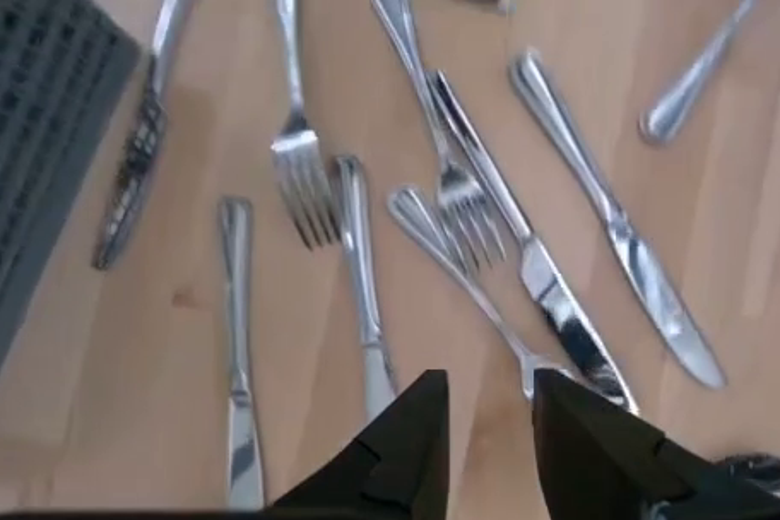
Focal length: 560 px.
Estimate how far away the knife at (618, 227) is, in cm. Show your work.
Physical span ~ 21.2 cm
Edges: (519, 57), (711, 387)
Span in pixels = sqrt((711 - 519)**2 + (387 - 57)**2) = 382 px
Distance = focal length * physical span / span in pixels = 560 * 21.2 / 382 = 31.1 cm
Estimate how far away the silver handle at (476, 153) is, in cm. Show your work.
Physical span ~ 11.3 cm
Edges: (430, 73), (526, 241)
Span in pixels = sqrt((526 - 430)**2 + (241 - 73)**2) = 193 px
Distance = focal length * physical span / span in pixels = 560 * 11.3 / 193 = 32.8 cm
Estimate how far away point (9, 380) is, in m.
0.337
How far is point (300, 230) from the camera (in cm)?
32.3
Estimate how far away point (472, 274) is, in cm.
31.5
